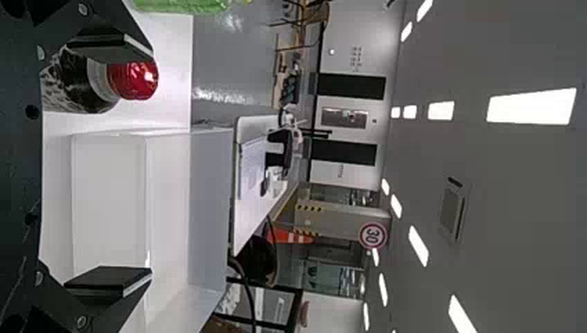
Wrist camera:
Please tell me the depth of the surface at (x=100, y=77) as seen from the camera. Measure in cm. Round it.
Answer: 22
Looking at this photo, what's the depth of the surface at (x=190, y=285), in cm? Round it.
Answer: 59
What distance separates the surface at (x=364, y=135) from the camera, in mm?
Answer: 7484
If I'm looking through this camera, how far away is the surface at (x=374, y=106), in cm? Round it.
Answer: 747
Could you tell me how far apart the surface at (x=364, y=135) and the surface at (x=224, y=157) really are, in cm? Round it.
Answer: 722
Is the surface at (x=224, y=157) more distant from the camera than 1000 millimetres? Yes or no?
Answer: No
